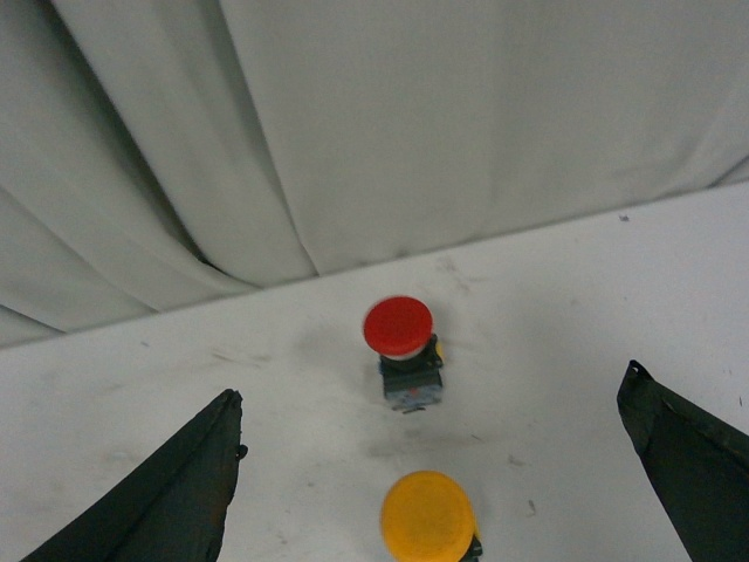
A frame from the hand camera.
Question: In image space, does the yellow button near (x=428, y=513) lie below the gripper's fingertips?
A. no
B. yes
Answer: B

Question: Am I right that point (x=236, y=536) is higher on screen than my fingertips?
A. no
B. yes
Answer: A

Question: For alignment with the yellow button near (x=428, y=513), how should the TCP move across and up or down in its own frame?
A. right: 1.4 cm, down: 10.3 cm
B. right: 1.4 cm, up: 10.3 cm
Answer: A

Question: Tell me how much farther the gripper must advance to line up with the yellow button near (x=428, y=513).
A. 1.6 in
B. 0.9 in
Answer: A

